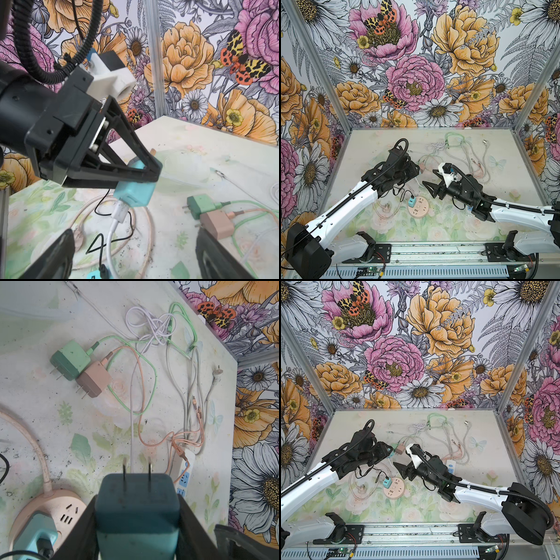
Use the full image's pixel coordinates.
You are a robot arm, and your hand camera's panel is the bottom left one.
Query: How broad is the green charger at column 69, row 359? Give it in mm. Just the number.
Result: 49
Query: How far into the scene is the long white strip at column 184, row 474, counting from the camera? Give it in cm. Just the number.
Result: 39.6
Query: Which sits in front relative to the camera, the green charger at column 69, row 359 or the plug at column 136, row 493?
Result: plug
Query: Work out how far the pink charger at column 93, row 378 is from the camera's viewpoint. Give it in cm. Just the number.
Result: 25.6
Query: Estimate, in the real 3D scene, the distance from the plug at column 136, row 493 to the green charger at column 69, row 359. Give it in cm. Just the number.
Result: 22.0
